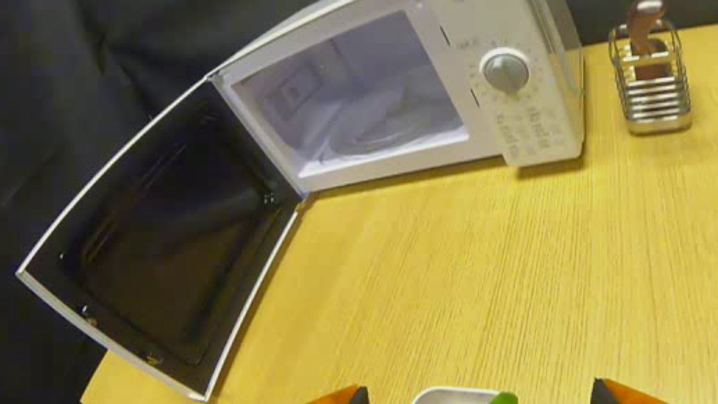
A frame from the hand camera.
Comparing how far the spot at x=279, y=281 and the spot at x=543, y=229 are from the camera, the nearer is the spot at x=543, y=229.
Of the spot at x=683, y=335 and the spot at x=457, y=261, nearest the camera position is the spot at x=683, y=335.
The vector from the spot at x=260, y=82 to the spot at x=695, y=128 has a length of 51.5 centimeters.
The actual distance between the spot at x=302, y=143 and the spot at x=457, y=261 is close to 31.6 centimeters.
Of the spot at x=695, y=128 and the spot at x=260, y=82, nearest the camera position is the spot at x=695, y=128.
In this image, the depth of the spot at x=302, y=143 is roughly 60.7 centimeters.
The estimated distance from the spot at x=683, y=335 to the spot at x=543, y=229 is 16.5 centimeters.
